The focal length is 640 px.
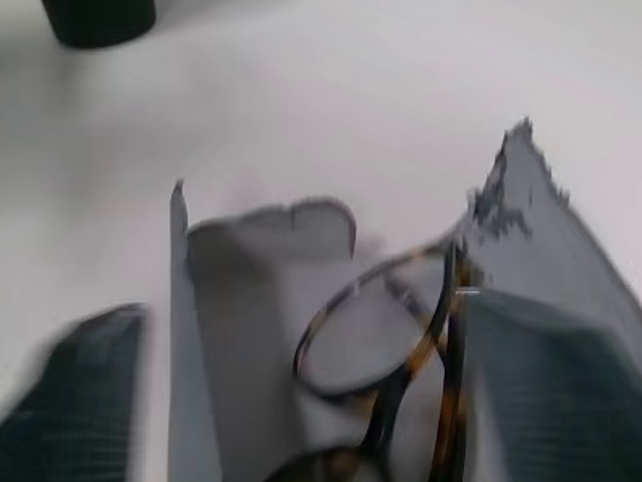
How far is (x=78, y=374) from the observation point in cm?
7.4

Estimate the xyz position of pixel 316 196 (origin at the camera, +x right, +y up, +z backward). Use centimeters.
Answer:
(-0.2, 1.6, -23.1)

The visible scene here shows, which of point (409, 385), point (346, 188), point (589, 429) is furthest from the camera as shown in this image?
point (346, 188)

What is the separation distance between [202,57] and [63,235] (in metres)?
0.137

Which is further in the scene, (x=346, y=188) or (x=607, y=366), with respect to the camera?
(x=346, y=188)

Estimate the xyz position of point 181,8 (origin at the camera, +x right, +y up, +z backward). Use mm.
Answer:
(-79, 132, -367)

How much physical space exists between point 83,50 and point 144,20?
0.037 m

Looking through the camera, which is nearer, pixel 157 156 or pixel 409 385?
pixel 409 385

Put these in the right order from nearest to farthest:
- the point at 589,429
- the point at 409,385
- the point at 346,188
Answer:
the point at 589,429
the point at 409,385
the point at 346,188

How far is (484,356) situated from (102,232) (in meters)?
0.164

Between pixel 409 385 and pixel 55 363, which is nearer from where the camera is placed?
pixel 55 363

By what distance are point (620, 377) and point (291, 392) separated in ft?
0.358

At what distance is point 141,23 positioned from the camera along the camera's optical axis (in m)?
0.341

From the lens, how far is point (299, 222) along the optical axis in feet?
0.723

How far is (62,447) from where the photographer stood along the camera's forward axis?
2.53 inches

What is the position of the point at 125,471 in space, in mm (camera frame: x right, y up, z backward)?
(-24, -29, -76)

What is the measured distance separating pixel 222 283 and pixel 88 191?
0.079 m

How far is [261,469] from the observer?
155 millimetres

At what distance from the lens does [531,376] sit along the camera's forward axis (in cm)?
8.3

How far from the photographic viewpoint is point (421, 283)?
0.198 m

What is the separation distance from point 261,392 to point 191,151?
0.398 feet

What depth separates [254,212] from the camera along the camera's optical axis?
225 millimetres

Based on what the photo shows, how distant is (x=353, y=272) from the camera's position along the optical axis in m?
0.203
